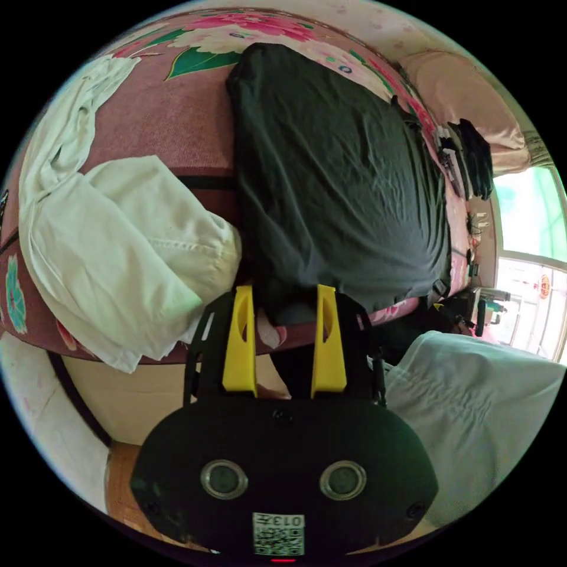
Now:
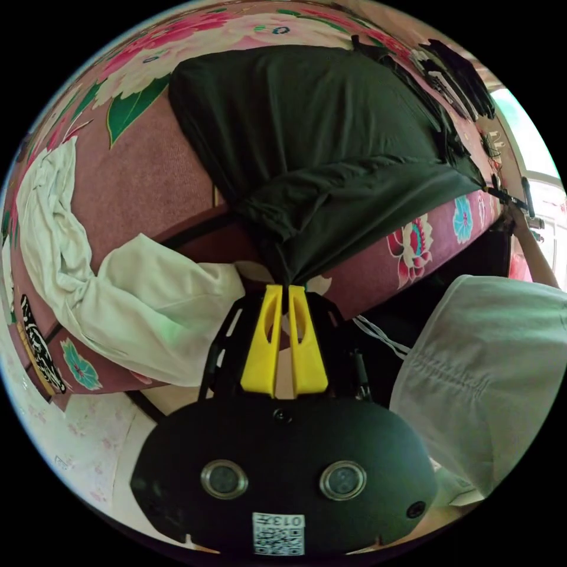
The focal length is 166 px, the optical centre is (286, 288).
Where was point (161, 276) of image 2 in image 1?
[153, 202]
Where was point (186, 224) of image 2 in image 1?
[203, 171]
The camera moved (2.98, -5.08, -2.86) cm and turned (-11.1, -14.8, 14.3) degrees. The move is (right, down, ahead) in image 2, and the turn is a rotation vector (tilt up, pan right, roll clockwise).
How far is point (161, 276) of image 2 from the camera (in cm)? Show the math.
Same point in image 1: (153, 202)
Lens distortion: too large to triangulate
Estimated depth ~ 13.7 cm
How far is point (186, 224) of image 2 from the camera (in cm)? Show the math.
Same point in image 1: (203, 171)
Lens distortion: too large to triangulate
Estimated depth ~ 15.6 cm
